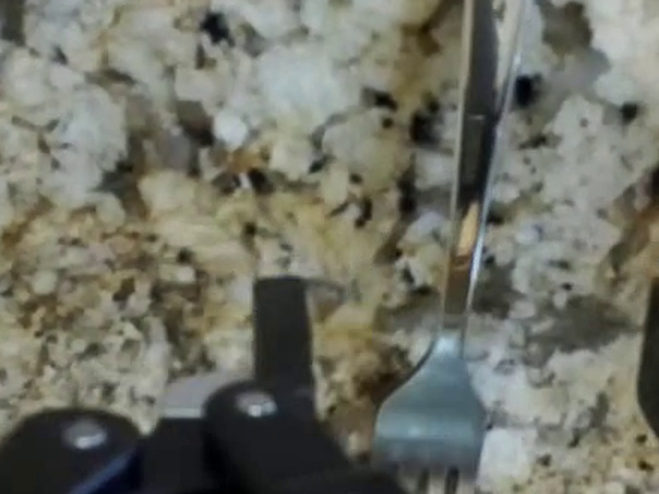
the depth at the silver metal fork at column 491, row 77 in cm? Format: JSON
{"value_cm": 20.7}
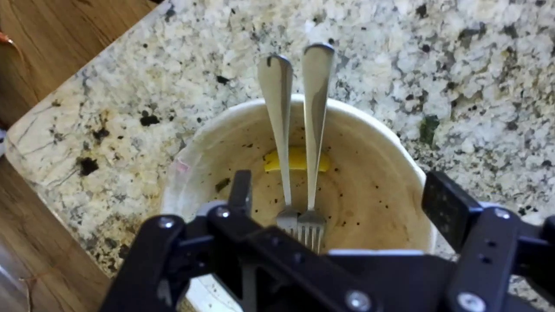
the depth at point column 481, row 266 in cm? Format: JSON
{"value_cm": 8.1}
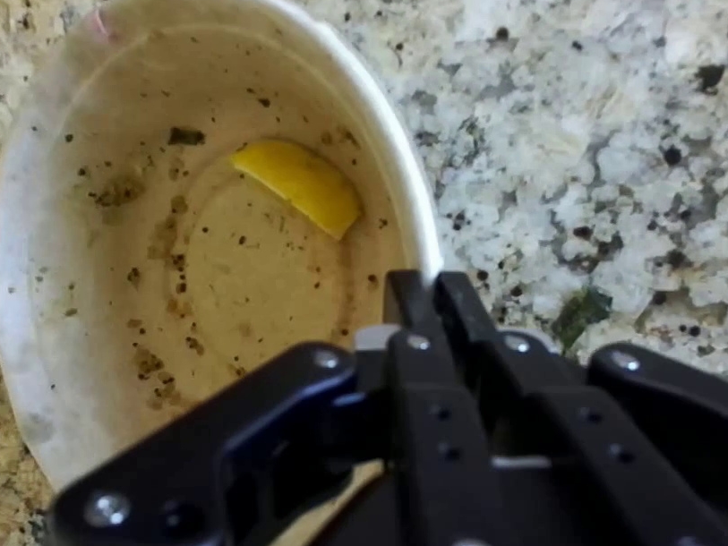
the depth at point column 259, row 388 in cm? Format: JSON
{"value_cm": 11.0}
